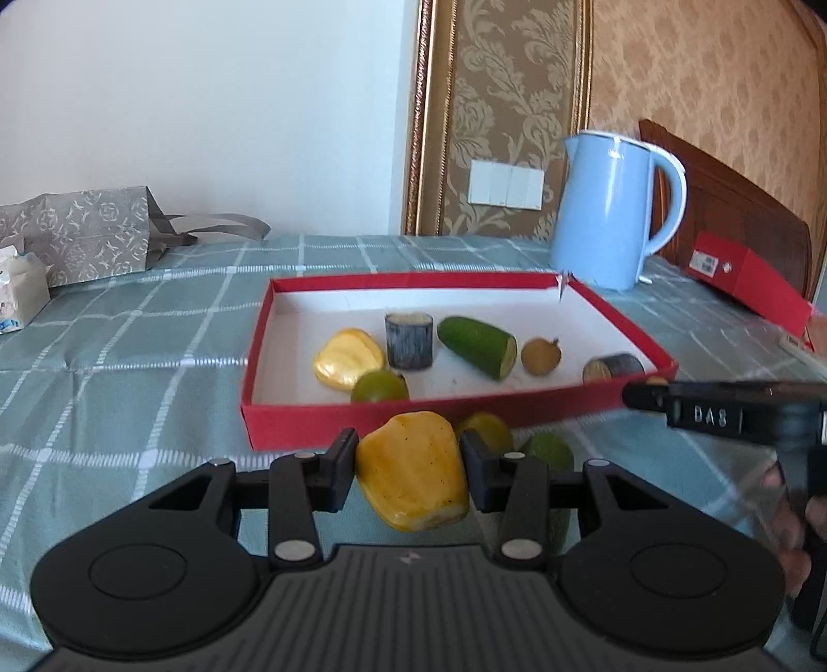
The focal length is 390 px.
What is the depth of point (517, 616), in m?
0.044
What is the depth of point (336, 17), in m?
0.567
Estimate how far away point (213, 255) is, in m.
0.512
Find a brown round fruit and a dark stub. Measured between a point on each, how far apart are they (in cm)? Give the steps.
Brown round fruit: at (538, 355), depth ≈ 28.9 cm
Dark stub: at (409, 341), depth ≈ 27.7 cm
Difference across the image ≈ 10.1 cm
Depth difference = 28.9 − 27.7 = 1.2 cm
Straight-line distance = √(difference across the image² + depth difference²) = √(10.1² + 1.2²) = 10.2 cm
